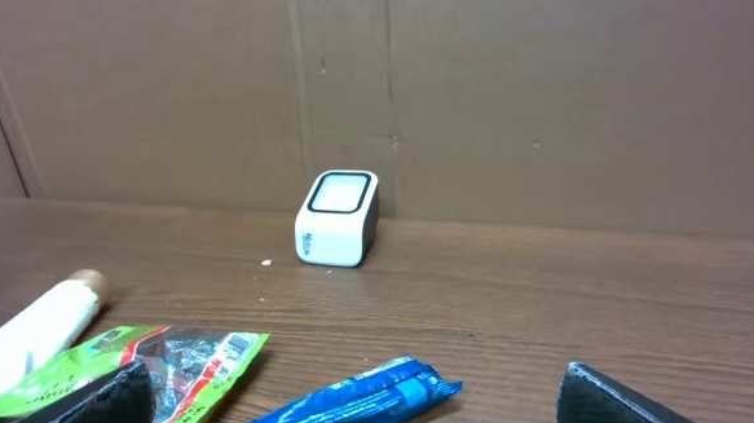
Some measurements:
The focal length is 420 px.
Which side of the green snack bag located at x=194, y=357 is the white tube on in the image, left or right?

left

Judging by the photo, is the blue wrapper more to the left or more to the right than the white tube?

right

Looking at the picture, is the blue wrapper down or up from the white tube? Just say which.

down

